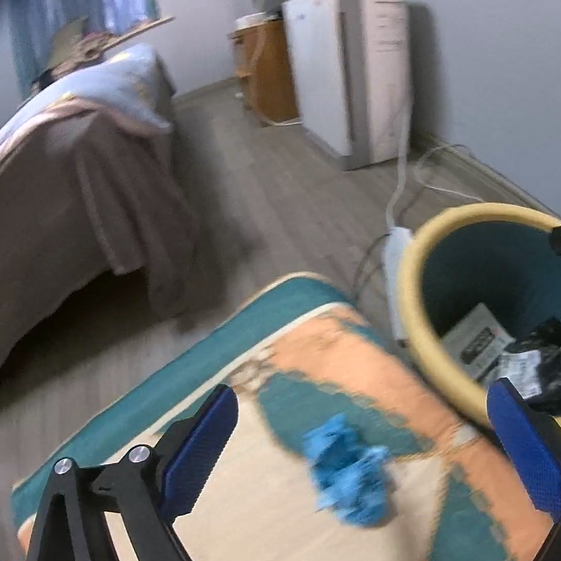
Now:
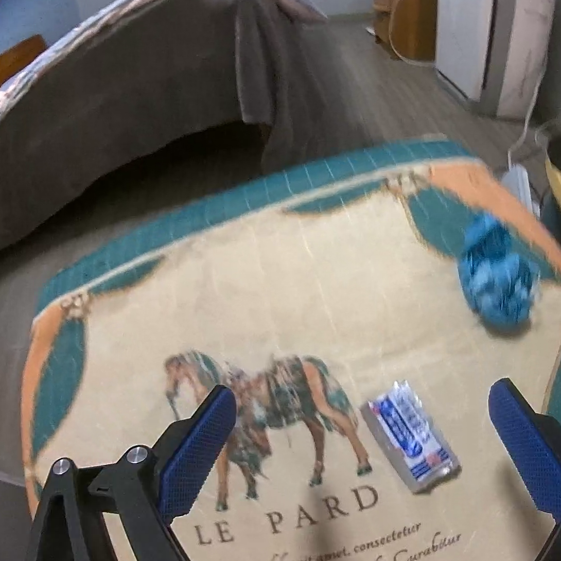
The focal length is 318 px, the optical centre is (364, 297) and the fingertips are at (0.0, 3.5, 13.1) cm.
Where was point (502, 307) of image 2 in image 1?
[356, 518]
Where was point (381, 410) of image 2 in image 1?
out of view
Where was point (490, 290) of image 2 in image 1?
[341, 506]
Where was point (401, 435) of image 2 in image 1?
out of view
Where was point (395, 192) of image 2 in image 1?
[243, 391]
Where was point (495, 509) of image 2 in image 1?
out of view
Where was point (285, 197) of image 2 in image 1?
[152, 415]
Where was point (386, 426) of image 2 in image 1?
out of view
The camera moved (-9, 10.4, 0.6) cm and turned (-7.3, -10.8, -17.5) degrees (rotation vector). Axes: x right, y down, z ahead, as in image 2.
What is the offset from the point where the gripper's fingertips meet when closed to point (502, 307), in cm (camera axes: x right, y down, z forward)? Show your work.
Match in image 1: (356, 518)
Lens distortion: too large to triangulate
Estimated depth ≈ 17.5 cm
Right of the camera ≈ 8.1 cm
Down from the camera ≈ 0.5 cm
From the fingertips = (right, down, depth) − fingertips = (8.1, 0.5, 17.5) − (0.0, 3.5, 13.1) = (8.1, -3.0, 4.4) cm
Is that point where the fingertips would close? no
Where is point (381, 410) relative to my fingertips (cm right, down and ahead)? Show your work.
Match in image 1: out of view, so can't triangulate
Estimated depth ≈ 15.8 cm
Right of the camera ≈ 0.9 cm
Down from the camera ≈ 5.9 cm
From the fingertips = (right, down, depth) − fingertips = (0.9, 5.9, 15.8) − (0.0, 3.5, 13.1) = (0.9, 2.4, 2.7) cm
Is that point where the fingertips would close? no
